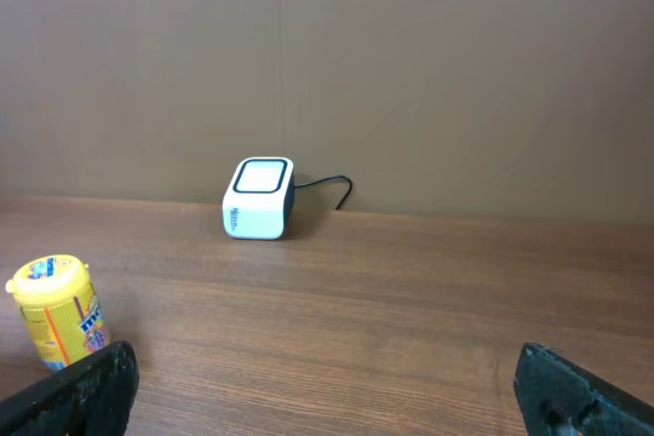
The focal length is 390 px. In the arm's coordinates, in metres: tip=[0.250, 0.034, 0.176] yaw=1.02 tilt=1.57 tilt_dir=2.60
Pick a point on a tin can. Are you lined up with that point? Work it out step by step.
Tin can: at (49, 286)
Where the gripper would land, going straight down: below the image
Gap right in the image ≈ -0.231 m
Gap up in the image ≈ 0.188 m
Image right, in the arm's axes = (cos(yaw), sin(yaw)) = (cos(1.02), sin(1.02)) = (0.523, 0.852)
Image up, in the arm's axes = (-sin(yaw), cos(yaw)) = (-0.852, 0.523)
Move = gap right × image right + gap up × image up = -0.231 × (0.523, 0.852) + 0.188 × (-0.852, 0.523) = (-0.281, -0.098) m
Target = tip + move = (0.250, 0.034) + (-0.281, -0.098) = (-0.031, -0.064) m
Distance to move = √((-0.281)² + (-0.098)²) = 0.298 m
Lined up (within 0.02 m)? 0.298 ≥ 0.02, so no
